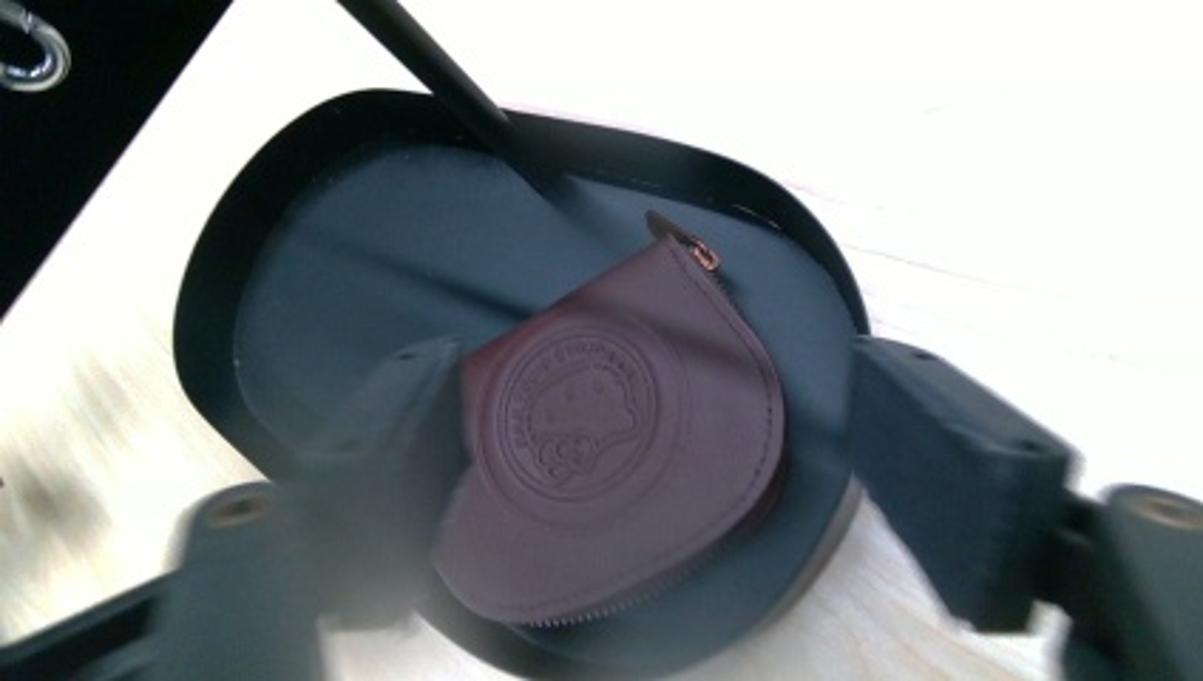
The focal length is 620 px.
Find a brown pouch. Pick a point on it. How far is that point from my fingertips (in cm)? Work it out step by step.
Where the fingertips would meet: at (649, 376), depth ≈ 11.2 cm
Brown pouch: at (625, 407), depth ≈ 16.2 cm
Forward = object depth - fingertip depth = 16.2 - 11.2 = 5.0 cm
Right of the fingertips ≈ -0.2 cm
Down from the fingertips ≈ 1.1 cm
Straight-line distance = √(forward² + right² + down²) = √(5.0² + (-0.2)² + 1.1²) = 5.1 cm
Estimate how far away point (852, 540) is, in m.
0.155
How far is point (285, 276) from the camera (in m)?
0.292
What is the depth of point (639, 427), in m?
0.159
